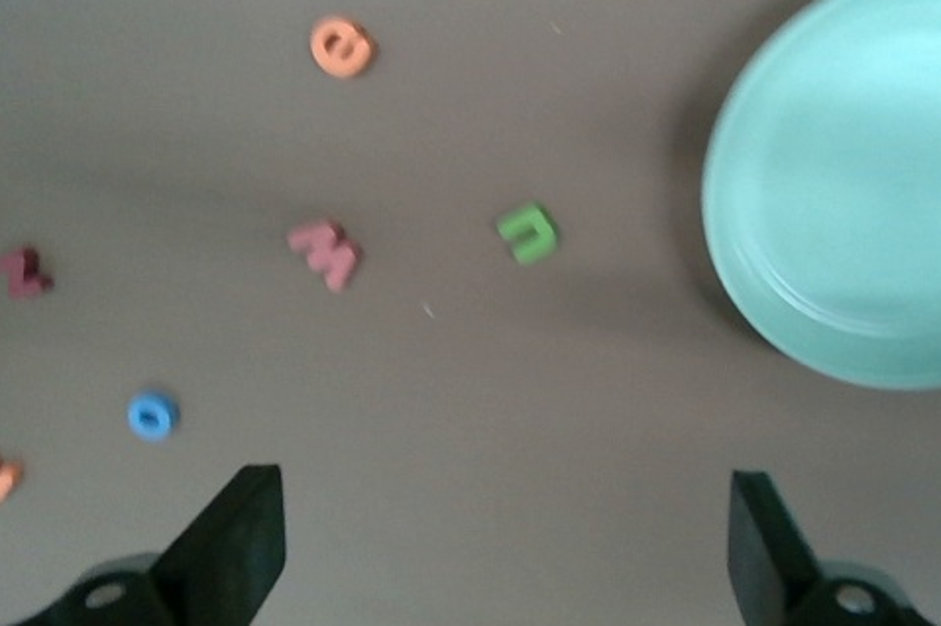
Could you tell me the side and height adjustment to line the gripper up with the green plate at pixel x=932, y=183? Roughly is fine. right 19 cm and up 5 cm
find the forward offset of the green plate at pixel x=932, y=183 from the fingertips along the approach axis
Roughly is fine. 20 cm
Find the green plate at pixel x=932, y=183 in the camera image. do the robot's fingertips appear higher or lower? lower
